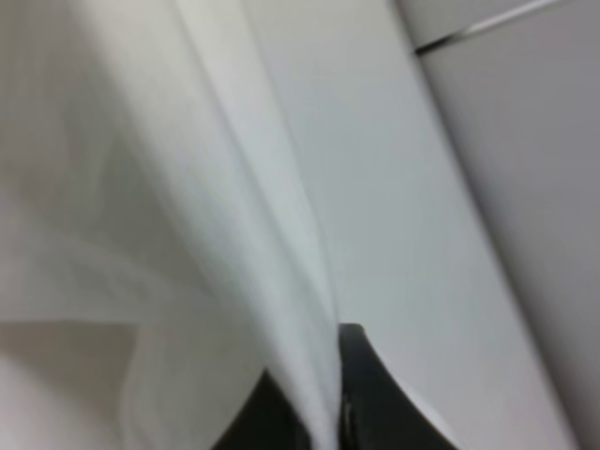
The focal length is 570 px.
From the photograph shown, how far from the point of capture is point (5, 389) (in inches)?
10.06

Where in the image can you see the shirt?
(188, 187)
